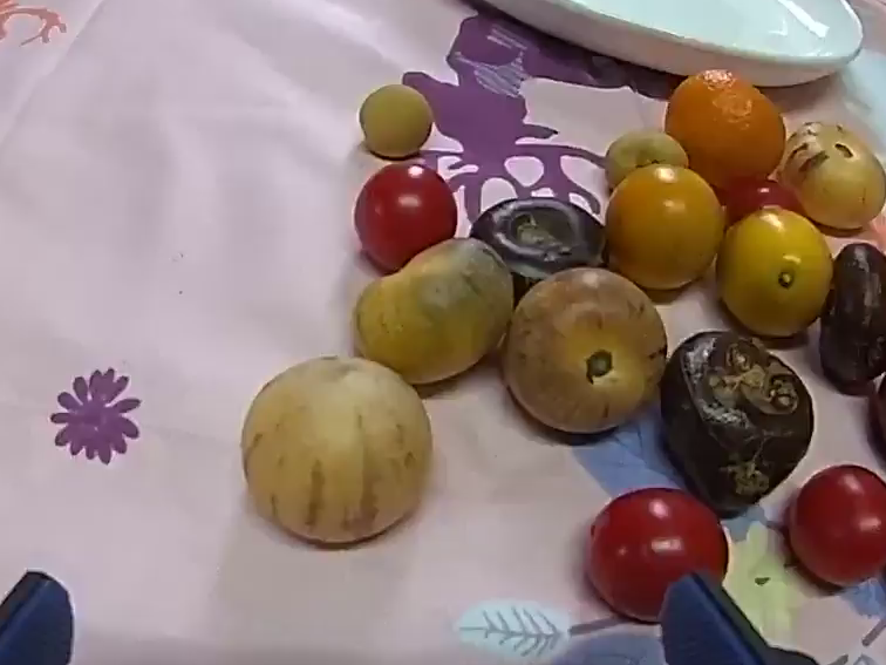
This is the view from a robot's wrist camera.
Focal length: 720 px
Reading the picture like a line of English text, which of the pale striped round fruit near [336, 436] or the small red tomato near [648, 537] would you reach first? the pale striped round fruit
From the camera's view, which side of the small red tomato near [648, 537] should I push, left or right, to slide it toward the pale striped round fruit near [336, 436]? right
